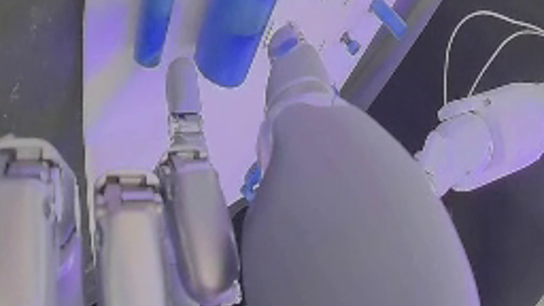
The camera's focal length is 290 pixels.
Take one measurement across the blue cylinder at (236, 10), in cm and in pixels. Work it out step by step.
True span ≈ 2.9 cm
Edges: (209, 0), (266, 23)
Apparent span = √((266 - 209)² + (23 - 0)²) = 61 px
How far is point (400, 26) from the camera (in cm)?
26.2
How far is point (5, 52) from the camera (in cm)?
9.1
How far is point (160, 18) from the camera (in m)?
0.12
